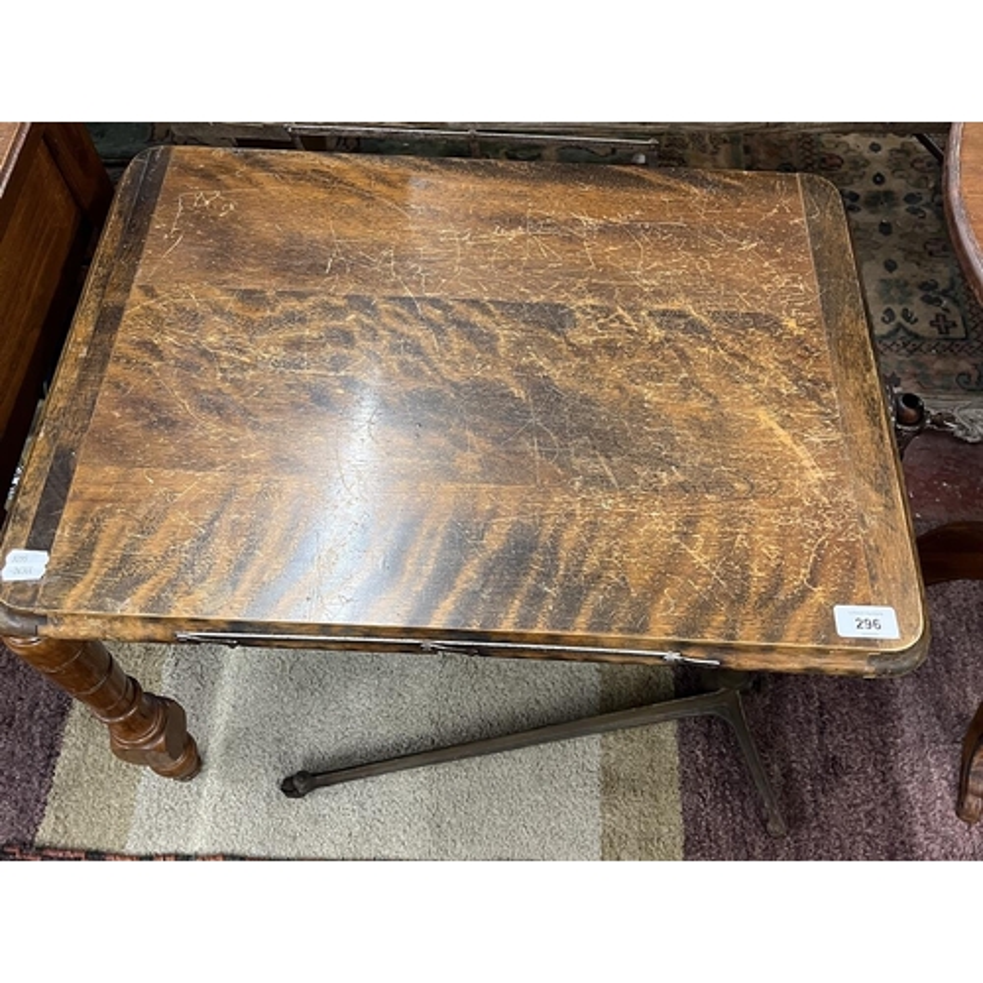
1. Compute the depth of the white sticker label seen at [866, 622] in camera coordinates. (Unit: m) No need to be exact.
Around 1.1 metres.
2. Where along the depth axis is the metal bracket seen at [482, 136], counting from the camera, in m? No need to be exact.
Around 1.5 metres.
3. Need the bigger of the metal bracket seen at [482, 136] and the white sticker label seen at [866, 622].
The metal bracket.
